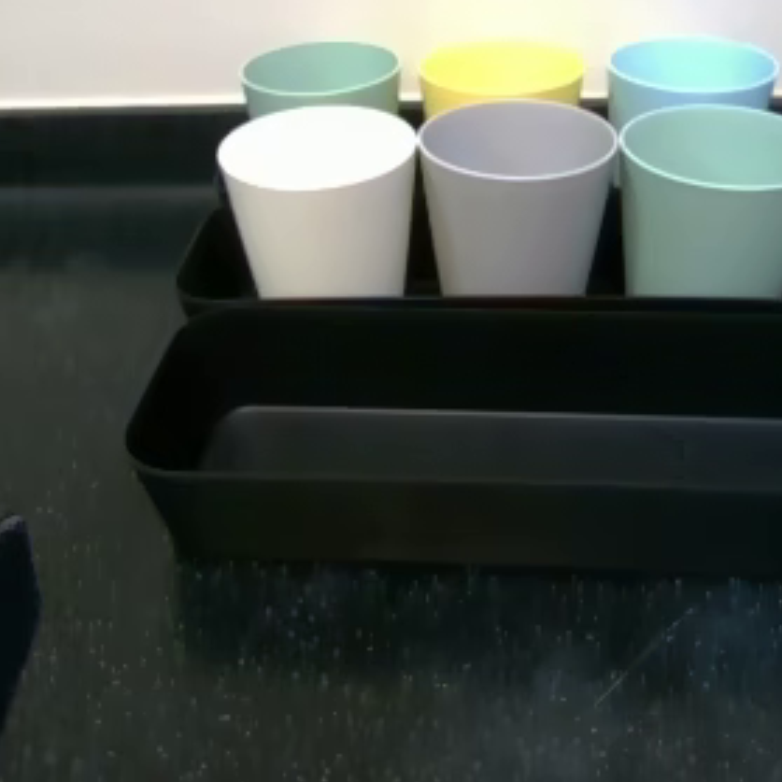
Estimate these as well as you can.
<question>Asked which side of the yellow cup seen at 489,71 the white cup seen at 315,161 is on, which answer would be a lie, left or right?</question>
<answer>right</answer>
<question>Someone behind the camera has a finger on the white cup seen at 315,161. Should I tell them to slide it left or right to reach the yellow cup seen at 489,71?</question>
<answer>right</answer>
